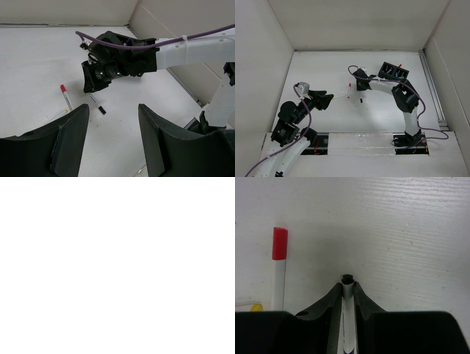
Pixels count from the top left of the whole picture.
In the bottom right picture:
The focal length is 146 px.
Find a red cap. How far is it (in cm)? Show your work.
Pixel: (280, 244)
Opposite edges: (279, 259), (280, 227)
Span in pixels = sqrt((280 - 279)^2 + (259 - 227)^2) = 32 px
Physical span ≈ 3.1 cm
Depth = focal length * physical span / span in pixels = 146 * 3.1 / 32 = 14.1 cm
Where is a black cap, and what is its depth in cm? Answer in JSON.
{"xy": [347, 279], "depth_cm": 14.2}
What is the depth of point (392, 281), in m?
0.14
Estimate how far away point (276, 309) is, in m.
0.16
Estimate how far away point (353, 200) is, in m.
0.13
